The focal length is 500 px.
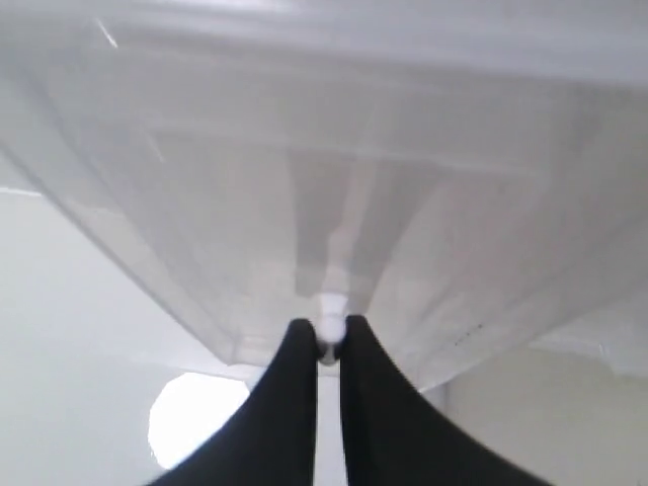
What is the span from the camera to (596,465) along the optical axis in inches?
12.83

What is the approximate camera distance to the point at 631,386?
1.013 feet

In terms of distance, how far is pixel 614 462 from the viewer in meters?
0.308
